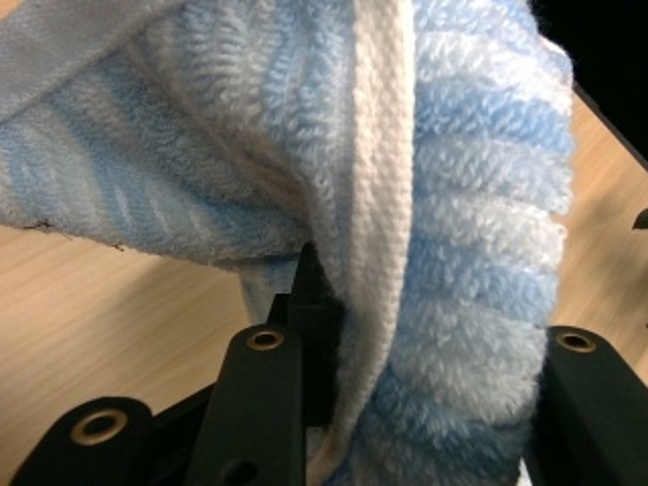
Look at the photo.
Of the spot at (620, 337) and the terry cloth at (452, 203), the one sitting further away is the spot at (620, 337).
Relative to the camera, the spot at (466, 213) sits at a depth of 6.2cm.
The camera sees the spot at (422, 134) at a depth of 6.4cm.
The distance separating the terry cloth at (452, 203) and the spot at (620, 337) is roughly 35.1cm.
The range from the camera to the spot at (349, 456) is 7.7cm.
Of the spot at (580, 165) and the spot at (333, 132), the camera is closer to the spot at (333, 132).
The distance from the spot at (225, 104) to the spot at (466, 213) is 4.2cm.
